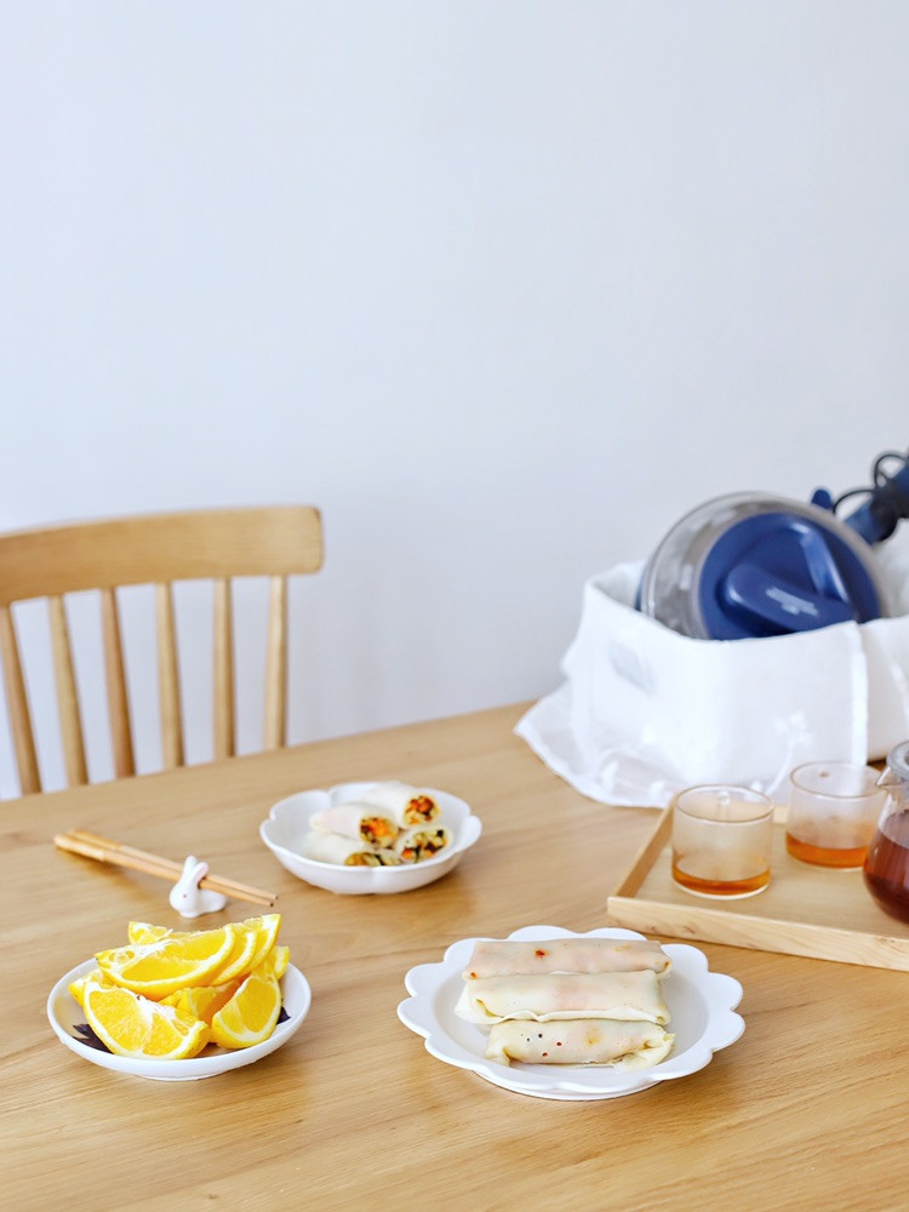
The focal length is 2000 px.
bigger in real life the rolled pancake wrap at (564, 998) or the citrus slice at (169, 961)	The rolled pancake wrap
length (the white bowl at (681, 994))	0.20 m
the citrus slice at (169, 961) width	0.03 m
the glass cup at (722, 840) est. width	0.07 m
